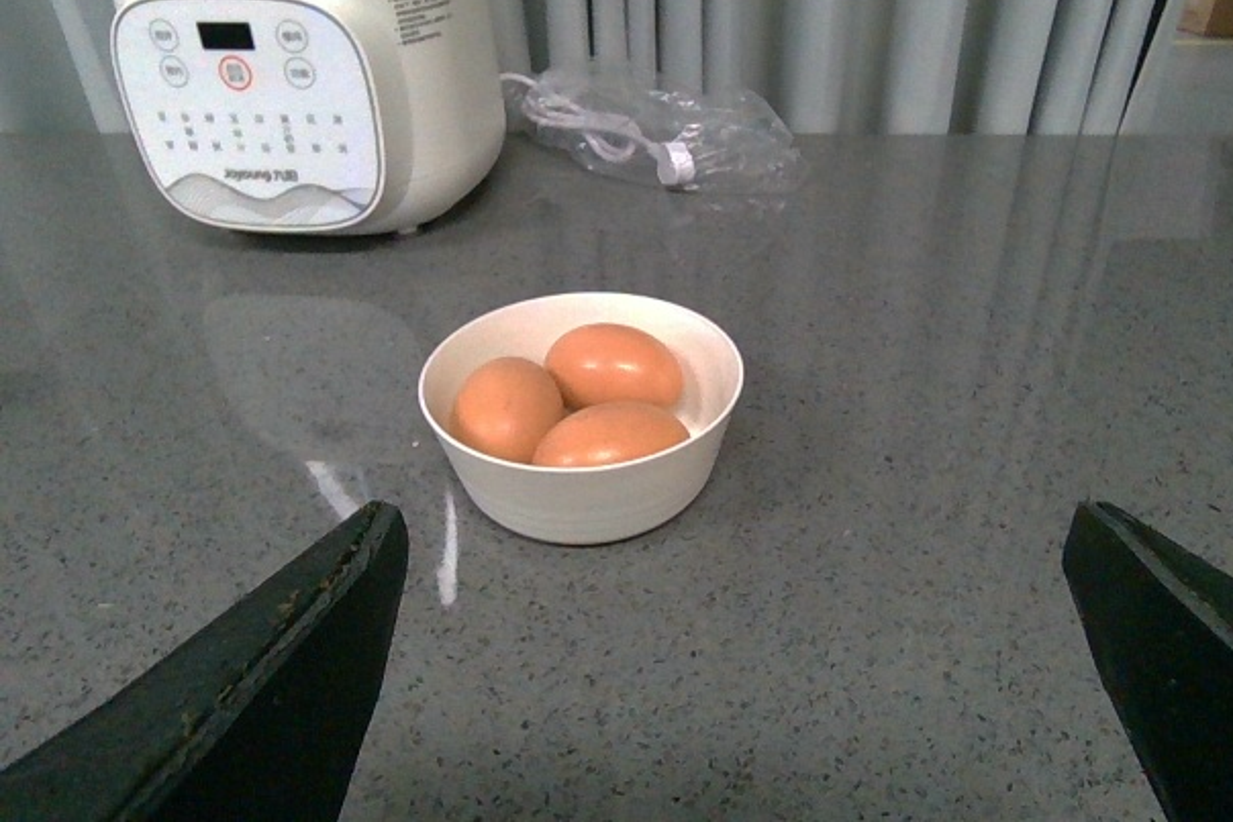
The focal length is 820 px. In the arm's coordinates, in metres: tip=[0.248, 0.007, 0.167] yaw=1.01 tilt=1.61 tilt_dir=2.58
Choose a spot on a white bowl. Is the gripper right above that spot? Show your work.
White bowl: at (605, 504)
Where the gripper would land: below the picture
Error right in the picture ≈ -0.027 m
Error up in the picture ≈ 0.131 m
Picture right, in the arm's axes = (cos(yaw), sin(yaw)) = (cos(1.01), sin(1.01)) = (0.532, 0.847)
Picture up, in the arm's axes = (-sin(yaw), cos(yaw)) = (-0.847, 0.532)
Move = error right · picture right + error up · picture up = -0.027 · (0.532, 0.847) + 0.131 · (-0.847, 0.532) = (-0.125, 0.047) m
New position = tip + move = (0.248, 0.007) + (-0.125, 0.047) = (0.123, 0.054) m
Length of the move = √((-0.125)² + 0.047²) = 0.134 m
Lined up (within 0.02 m)? 0.134 ≥ 0.02, so no
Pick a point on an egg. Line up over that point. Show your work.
Egg: at (511, 402)
Where the gripper would land: below the picture
Error right in the picture ≈ -0.062 m
Error up in the picture ≈ 0.169 m
Picture right, in the arm's axes = (cos(yaw), sin(yaw)) = (cos(1.01), sin(1.01)) = (0.532, 0.847)
Picture up, in the arm's axes = (-sin(yaw), cos(yaw)) = (-0.847, 0.532)
Move = error right · picture right + error up · picture up = -0.062 · (0.532, 0.847) + 0.169 · (-0.847, 0.532) = (-0.176, 0.037) m
New position = tip + move = (0.248, 0.007) + (-0.176, 0.037) = (0.072, 0.044) m
Length of the move = √((-0.176)² + 0.037²) = 0.180 m
Lined up before the move (within 0.02 m)? 0.180 ≥ 0.02, so no
